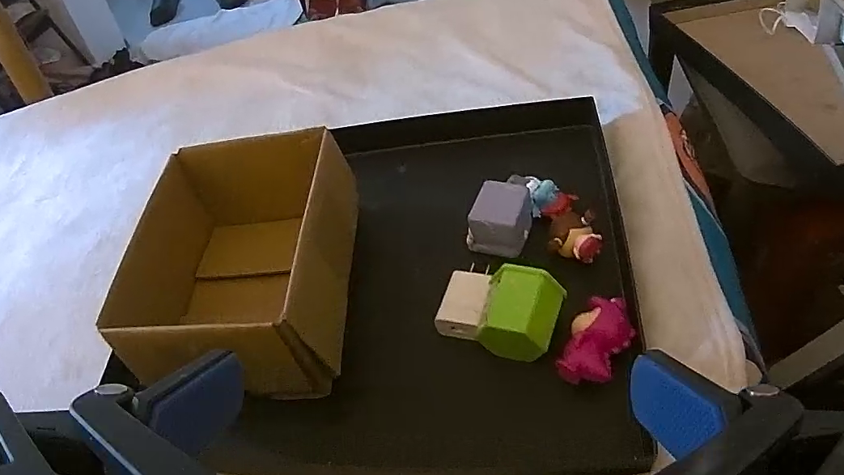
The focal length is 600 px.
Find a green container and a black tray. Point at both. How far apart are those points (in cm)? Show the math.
Green container: pixel (523, 307), depth ~ 37.0 cm
Black tray: pixel (420, 406), depth ~ 38.5 cm
Offset across the image ~ 9.5 cm
Depth offset = 38.5 - 37.0 = 1.5 cm
Straight-line distance = sqrt(offset across the image**2 + depth offset**2) = sqrt(9.5**2 + 1.5**2) = 9.6 cm
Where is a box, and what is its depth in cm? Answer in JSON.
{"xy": [240, 245], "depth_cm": 51.6}
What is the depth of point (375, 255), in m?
0.487
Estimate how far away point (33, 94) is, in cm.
114.7
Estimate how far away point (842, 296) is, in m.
0.605
